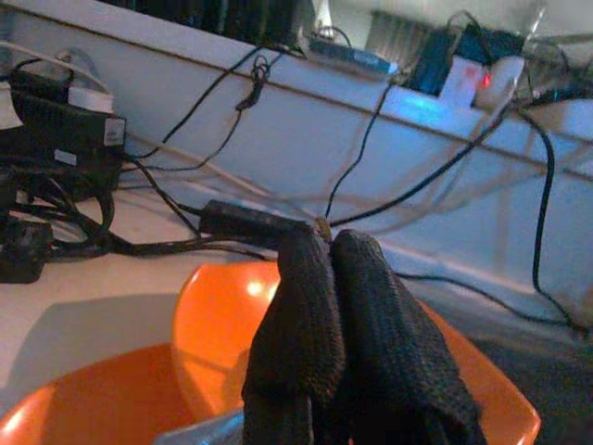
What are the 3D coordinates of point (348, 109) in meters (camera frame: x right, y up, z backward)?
(0.063, 0.141, -0.463)

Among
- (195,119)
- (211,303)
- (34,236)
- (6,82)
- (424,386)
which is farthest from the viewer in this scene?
(195,119)

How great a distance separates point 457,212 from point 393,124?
141mm

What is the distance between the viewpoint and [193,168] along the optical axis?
0.515 m

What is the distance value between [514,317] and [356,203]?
0.844ft

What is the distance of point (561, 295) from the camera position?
492 mm

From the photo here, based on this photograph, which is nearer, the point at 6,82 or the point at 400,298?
the point at 400,298

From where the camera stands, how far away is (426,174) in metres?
0.462

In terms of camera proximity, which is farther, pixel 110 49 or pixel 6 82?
pixel 110 49

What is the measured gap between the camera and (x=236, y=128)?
1.622ft

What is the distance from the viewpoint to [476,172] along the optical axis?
0.460 m

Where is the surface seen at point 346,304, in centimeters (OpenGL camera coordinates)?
(0.9, -1.5, -6.8)

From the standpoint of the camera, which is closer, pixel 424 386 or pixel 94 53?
pixel 424 386

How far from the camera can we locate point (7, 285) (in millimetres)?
283

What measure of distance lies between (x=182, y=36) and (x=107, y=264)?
0.301 m

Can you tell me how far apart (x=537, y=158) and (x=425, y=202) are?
13.8cm

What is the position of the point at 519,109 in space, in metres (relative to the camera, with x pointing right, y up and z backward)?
(0.263, 0.135, -0.440)

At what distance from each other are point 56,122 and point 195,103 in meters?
0.162

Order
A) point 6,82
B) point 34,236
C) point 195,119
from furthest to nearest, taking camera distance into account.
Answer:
point 195,119 → point 6,82 → point 34,236

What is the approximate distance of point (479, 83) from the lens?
476 mm

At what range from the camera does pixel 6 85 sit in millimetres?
400

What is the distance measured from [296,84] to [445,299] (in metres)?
0.330

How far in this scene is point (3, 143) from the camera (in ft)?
1.362
